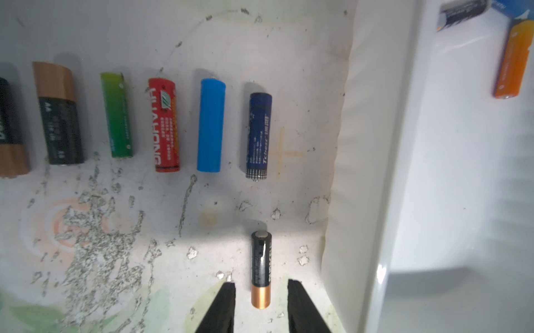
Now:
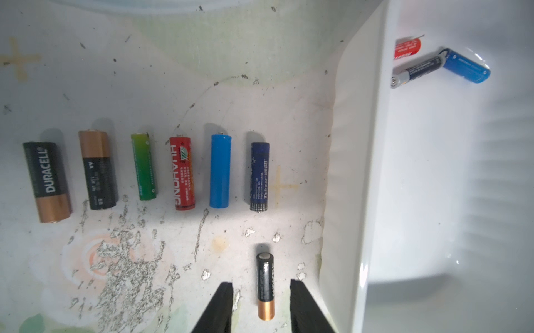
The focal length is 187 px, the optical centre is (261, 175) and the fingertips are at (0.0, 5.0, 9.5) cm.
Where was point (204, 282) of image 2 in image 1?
[190, 262]
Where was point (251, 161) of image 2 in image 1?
[249, 118]
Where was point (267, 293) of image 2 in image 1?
[262, 277]
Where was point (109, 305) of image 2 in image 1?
[78, 282]
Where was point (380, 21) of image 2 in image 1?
out of view
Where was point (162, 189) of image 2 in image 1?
[141, 148]
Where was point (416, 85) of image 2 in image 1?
[453, 34]
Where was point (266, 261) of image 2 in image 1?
[263, 240]
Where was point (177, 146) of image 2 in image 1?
[157, 90]
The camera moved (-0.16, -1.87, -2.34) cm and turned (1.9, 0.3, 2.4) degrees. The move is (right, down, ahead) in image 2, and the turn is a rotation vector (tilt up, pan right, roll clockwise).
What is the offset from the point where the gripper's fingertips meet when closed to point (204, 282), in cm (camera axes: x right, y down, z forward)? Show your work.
In image 1: (190, 262)
Lens distortion: small
Without the rotation = (190, 262) rotated by (-1.9, -0.3, -2.4) degrees = (192, 273)
Shift in x = 192 - 204 = -12 px
Pixels from centre = 192 - 261 = -69 px
Depth = (focal length · move right - pixels from centre · move ahead) / shift = (187 · (-0.16) - (-69) · (-2.34)) / (-12) = (-29.92 - 161.46) / (-12) = -191.38 / (-12) = 15.9 cm
Right of the camera ≈ -4.9 cm
Down from the camera ≈ 8.5 cm
From the fingertips = (right, down, depth) - fingertips = (-4.9, 8.5, 15.9) - (0.0, 5.0, 9.5) = (-4.9, 3.5, 6.4) cm
Between the fingers? no
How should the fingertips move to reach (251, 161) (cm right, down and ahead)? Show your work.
In image 1: (249, 118)
Lens distortion: small
Without the rotation = (249, 118) rotated by (-1.9, -0.3, -2.4) degrees = (246, 125)
Shift in y = 125 - 161 = -36 px
Pixels from centre = 125 - 175 = -50 px
Depth = (focal length · move down - pixels from centre · move ahead) / shift = (187 · (-1.87) - (-50) · (-2.34)) / (-36) = (-349.69 - 117) / (-36) = -466.69 / (-36) = 13.0 cm
Right of the camera = (x - centre x) · depth / focal length = (251 - 261) · 13.0 / 187 = -0.7 cm
Down from the camera = (y - centre y) · depth / focal length = (161 - 175) · 13.0 / 187 = -1.0 cm
From the fingertips = (right, down, depth) - fingertips = (-0.7, -1.0, 13.0) - (0.0, 5.0, 9.5) = (-0.7, -6.0, 3.5) cm
Between the fingers? no
